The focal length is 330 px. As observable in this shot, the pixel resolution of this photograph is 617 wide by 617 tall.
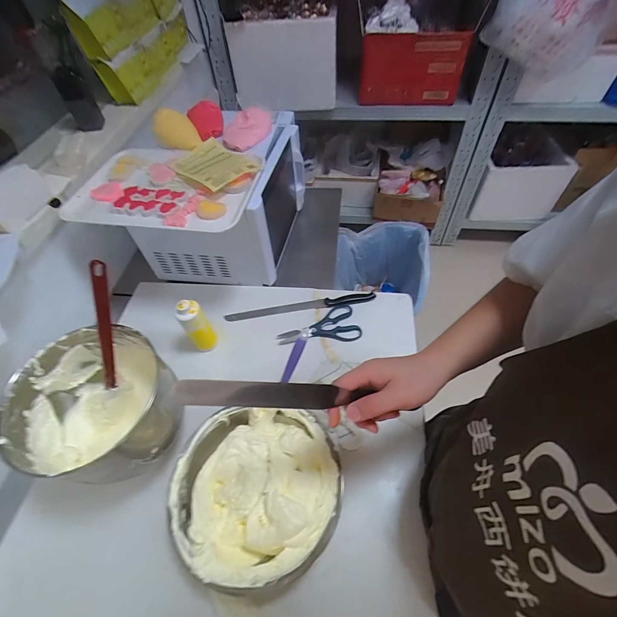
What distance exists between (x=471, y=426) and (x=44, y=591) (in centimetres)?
70.5

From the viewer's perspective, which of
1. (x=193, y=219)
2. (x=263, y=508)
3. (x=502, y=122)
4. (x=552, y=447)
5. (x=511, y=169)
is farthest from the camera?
(x=511, y=169)

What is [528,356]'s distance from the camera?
282mm

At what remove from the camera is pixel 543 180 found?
1.624 meters

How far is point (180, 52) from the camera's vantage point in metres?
1.025

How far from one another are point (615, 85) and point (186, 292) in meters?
1.780

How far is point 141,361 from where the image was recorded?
2.141 feet

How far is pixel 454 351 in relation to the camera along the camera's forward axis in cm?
38.6

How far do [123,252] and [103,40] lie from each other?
0.519 metres

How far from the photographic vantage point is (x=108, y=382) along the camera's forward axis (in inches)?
22.37

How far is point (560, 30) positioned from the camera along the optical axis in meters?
1.079

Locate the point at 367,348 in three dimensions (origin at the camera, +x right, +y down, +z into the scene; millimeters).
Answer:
(134, 91, 739)

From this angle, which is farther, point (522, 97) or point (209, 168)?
point (522, 97)

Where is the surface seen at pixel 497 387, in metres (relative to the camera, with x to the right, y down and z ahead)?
(0.187, 0.078, 0.325)

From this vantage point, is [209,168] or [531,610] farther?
[209,168]

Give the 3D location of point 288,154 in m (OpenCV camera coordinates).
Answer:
(-0.052, -0.400, 0.846)

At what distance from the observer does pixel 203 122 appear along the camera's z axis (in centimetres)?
82.0

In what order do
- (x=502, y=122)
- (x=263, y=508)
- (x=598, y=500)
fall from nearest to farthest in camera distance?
(x=598, y=500)
(x=263, y=508)
(x=502, y=122)

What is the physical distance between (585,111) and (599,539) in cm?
164.0

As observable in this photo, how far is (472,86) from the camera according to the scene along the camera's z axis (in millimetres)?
1477

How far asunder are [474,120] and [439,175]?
0.319 meters

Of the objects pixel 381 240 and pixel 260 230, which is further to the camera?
pixel 381 240

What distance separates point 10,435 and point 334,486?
477 millimetres
